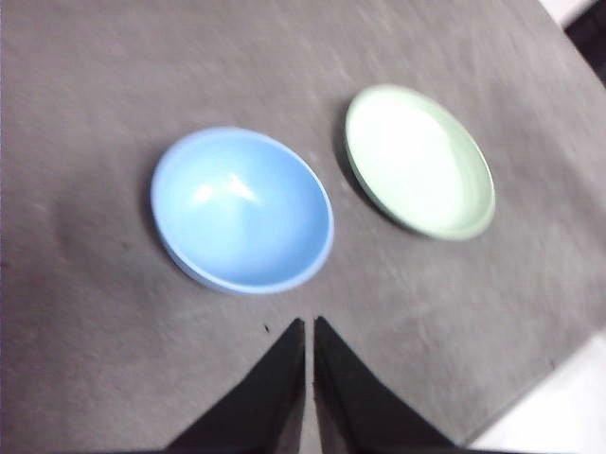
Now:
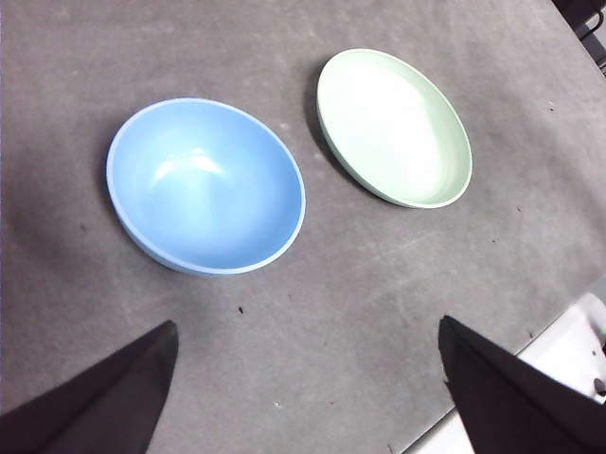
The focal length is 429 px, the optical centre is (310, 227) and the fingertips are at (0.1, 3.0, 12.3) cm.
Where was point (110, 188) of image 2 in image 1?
[155, 208]
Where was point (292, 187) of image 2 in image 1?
[320, 214]
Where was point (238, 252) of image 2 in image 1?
[267, 272]
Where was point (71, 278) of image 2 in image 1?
[110, 293]
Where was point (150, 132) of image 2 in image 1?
[192, 159]
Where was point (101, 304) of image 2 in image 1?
[137, 317]
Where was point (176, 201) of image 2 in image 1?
[213, 224]
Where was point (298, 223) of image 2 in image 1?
[325, 247]
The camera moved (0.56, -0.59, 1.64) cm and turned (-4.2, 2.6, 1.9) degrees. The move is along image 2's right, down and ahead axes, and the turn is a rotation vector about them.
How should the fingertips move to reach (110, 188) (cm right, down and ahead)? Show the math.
Same point in image 1: (155, 208)
Lens distortion: small
Corrected for the turn = (155, 208) rotated by (4.2, -2.6, -1.9) degrees = (131, 181)
Shift in x = 131 - 110 = 21 px
Pixels from centre = 131 - 310 = -179 px
Depth = (focal length × move right - pixels from centre × move ahead) / shift = (429 × 0.56 - (-179) × 1.64) / 21 = (240.24 - (-293.56)) / 21 = 533.8 / 21 = 25.4 cm
Right of the camera = (x - centre x) × depth / focal length = (110 - 310) × 25.4 / 429 = -11.8 cm
Down from the camera = (y - centre y) × depth / focal length = (188 - 227) × 25.4 / 429 = -2.3 cm
Offset = (right, down, depth) - fingertips = (-11.8, -2.3, 25.4) - (0.1, 3.0, 12.3) = (-11.9, -5.3, 13.1) cm
Would the fingertips close on that exact spot? no
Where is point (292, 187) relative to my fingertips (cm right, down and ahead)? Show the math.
Same point in image 1: (320, 214)
Lens distortion: small
Corrected for the turn = (320, 214) rotated by (4.2, -2.6, -1.9) degrees = (300, 182)
Shift in x = 300 - 292 = 8 px, too small to triangulate
Estimated depth ≈ 34.2 cm
Right of the camera = (x - centre x) × depth / focal length = (292 - 310) × 34.2 / 429 = -1.4 cm
Down from the camera = (y - centre y) × depth / focal length = (187 - 227) × 34.2 / 429 = -3.2 cm
Offset = (right, down, depth) - fingertips = (-1.4, -3.2, 34.2) - (0.1, 3.0, 12.3) = (-1.5, -6.2, 21.9) cm
Would the fingertips close on that exact spot? no
